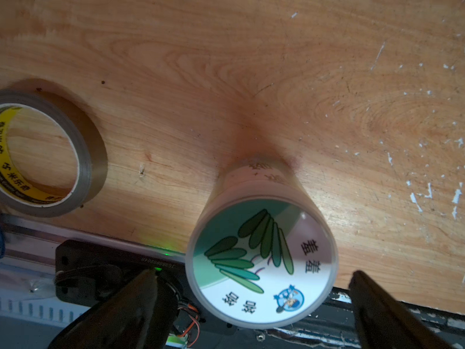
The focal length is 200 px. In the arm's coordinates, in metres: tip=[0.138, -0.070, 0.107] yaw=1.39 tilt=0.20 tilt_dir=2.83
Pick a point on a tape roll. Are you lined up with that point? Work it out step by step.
Tape roll: at (98, 168)
Going straight down, the gripper lands at: (250, 268)
Gap right in the picture ≈ -0.129 m
Gap up in the picture ≈ 0.030 m
Picture right, in the arm's axes = (cos(yaw), sin(yaw)) = (cos(1.39), sin(1.39)) = (0.180, 0.984)
Picture up, in the arm's axes = (-sin(yaw), cos(yaw)) = (-0.984, 0.180)
Move = gap right × picture right + gap up × picture up = -0.129 × (0.180, 0.984) + 0.030 × (-0.984, 0.180) = (-0.053, -0.122) m
New position = tip + move = (0.138, -0.070) + (-0.053, -0.122) = (0.085, -0.192) m
Distance to move = √((-0.053)² + (-0.122)²) = 0.133 m
Lined up (within 0.02 m)? 0.133 ≥ 0.02, so no
